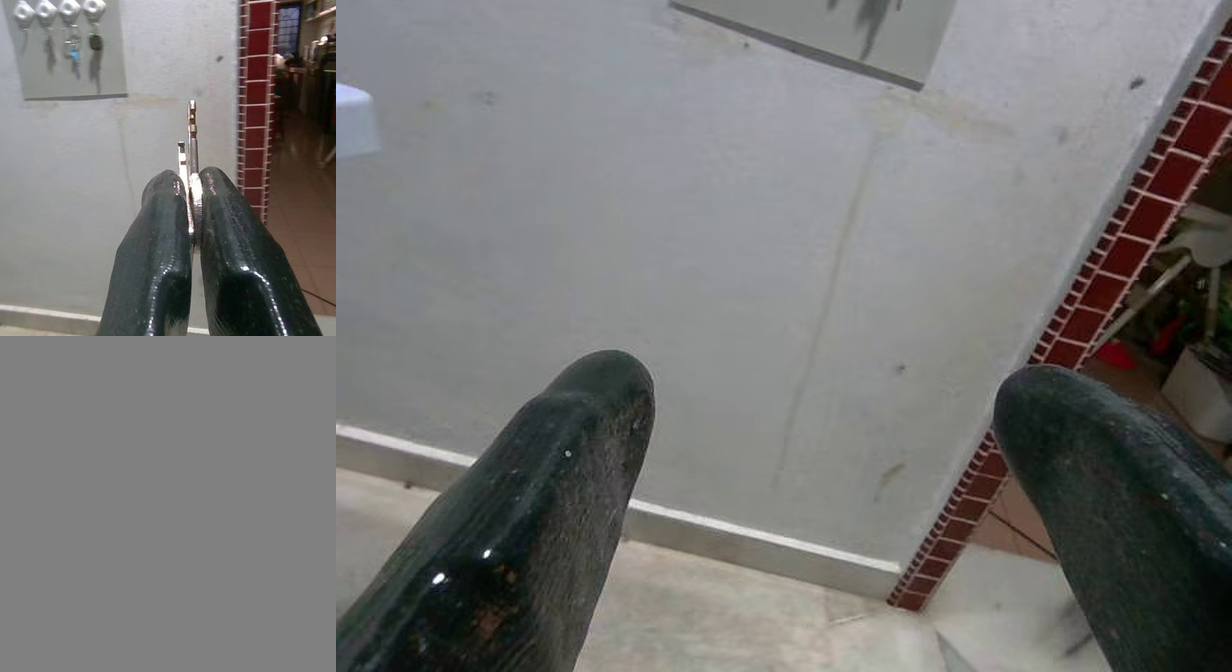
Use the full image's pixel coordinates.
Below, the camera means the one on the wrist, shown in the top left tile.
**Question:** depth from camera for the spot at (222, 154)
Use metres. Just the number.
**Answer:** 0.702

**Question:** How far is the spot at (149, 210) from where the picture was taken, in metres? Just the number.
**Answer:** 0.072

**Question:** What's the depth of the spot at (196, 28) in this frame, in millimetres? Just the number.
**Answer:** 612

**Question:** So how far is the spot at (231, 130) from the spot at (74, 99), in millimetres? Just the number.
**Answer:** 399

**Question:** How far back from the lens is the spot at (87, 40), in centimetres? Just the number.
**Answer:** 64.8

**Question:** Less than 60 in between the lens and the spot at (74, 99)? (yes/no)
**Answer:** Yes

